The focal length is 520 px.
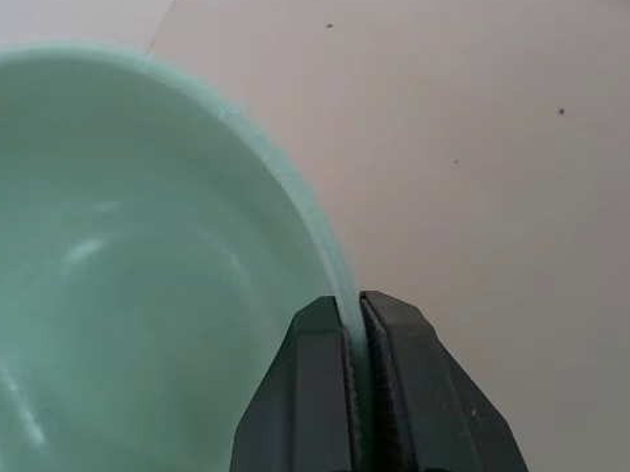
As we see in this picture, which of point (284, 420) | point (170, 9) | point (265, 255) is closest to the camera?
point (284, 420)

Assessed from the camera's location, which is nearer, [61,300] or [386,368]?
[386,368]

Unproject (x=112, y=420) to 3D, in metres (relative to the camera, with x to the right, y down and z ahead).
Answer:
(-0.052, 0.047, 0.128)

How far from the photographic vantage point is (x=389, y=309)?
8.1 cm

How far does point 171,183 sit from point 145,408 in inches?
2.23

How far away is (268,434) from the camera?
62mm

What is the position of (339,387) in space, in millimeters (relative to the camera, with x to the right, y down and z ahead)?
(3, 19, 65)

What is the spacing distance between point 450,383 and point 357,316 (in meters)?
0.019

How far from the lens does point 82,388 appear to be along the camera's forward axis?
13.1 cm

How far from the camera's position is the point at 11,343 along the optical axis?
0.442ft

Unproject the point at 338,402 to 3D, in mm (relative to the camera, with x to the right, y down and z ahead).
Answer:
(3, 21, 63)

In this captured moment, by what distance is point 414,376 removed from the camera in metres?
0.068

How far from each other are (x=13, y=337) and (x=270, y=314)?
0.243ft

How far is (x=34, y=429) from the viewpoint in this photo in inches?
5.16

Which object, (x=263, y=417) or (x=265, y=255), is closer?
(x=263, y=417)

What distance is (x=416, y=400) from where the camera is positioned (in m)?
0.065

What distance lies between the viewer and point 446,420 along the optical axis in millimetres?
63

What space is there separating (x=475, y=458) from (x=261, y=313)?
6.5 centimetres

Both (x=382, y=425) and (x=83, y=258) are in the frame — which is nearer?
(x=382, y=425)

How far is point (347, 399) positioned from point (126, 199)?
0.082 meters

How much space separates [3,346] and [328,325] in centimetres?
10.6

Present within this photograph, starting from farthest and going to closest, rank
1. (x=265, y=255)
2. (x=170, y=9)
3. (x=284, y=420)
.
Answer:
1. (x=170, y=9)
2. (x=265, y=255)
3. (x=284, y=420)

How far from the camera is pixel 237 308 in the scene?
0.118 metres
